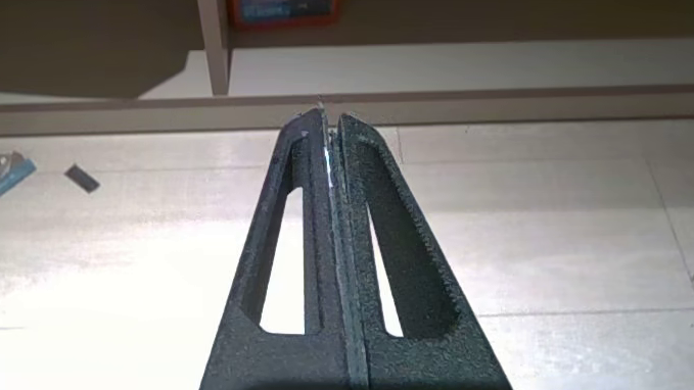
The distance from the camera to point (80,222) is 77 cm.
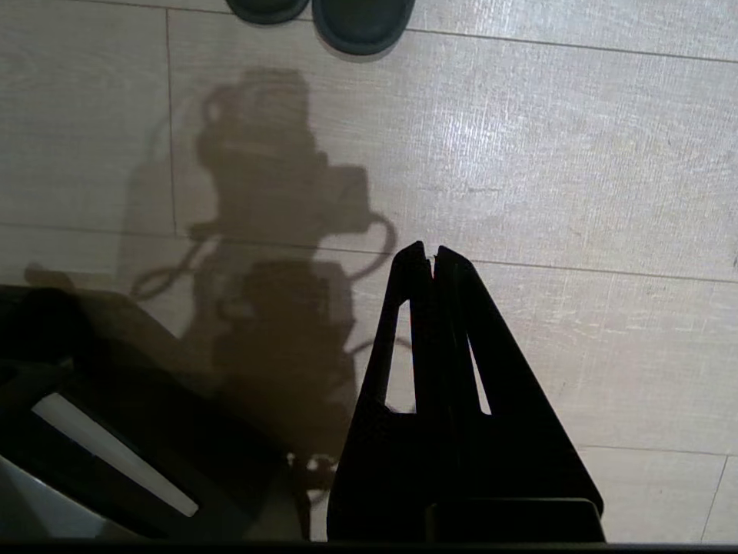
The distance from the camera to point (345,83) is 43 cm.
